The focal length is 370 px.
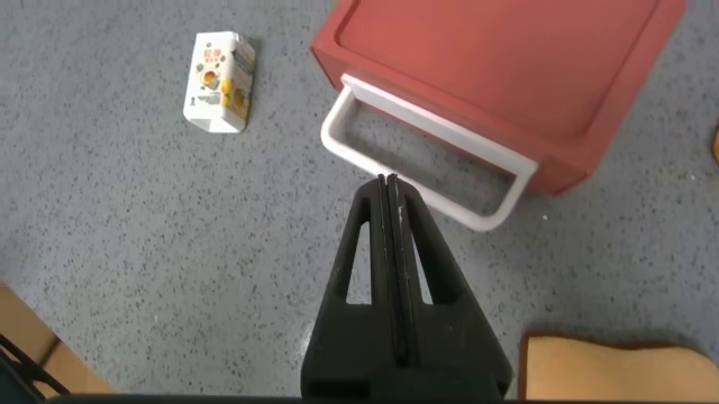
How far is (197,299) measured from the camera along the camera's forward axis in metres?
0.328

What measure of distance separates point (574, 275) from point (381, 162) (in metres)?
0.170

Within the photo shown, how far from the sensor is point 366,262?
0.298 metres

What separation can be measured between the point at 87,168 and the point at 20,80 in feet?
0.516

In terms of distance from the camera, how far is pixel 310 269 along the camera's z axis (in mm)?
309

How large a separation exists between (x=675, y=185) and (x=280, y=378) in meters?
0.335

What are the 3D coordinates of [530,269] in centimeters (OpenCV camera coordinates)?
(13.0, 4.8, 27.2)

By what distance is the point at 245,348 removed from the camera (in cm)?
31.1

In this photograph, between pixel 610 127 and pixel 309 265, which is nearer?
pixel 610 127

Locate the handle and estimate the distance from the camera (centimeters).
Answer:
(427, 146), 30.3 centimeters

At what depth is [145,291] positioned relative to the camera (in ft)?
1.118

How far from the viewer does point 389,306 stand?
80 millimetres

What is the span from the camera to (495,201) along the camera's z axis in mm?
284

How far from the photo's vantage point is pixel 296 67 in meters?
0.341

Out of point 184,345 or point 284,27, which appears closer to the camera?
point 184,345

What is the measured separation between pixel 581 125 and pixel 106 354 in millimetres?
431

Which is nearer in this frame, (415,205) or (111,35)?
(415,205)

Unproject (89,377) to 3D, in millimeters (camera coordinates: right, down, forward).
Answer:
(-261, 168, 353)
